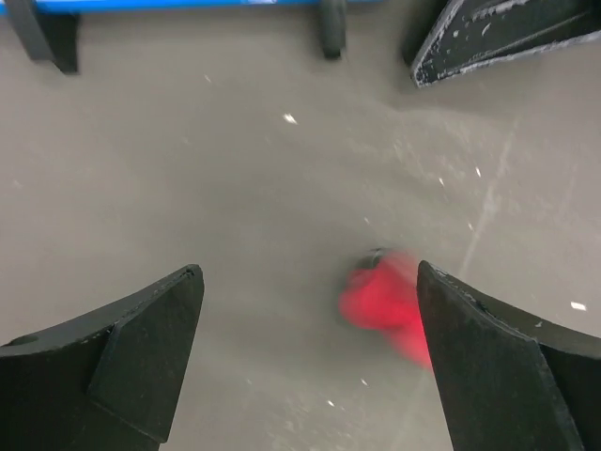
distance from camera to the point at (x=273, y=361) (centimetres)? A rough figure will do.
20 centimetres

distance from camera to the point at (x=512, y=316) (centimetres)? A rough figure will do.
9 centimetres

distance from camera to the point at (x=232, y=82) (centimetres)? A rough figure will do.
20 centimetres

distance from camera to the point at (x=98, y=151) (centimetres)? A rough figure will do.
21 centimetres

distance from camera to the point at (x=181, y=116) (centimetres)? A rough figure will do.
20 centimetres

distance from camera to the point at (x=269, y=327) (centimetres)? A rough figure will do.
20 centimetres

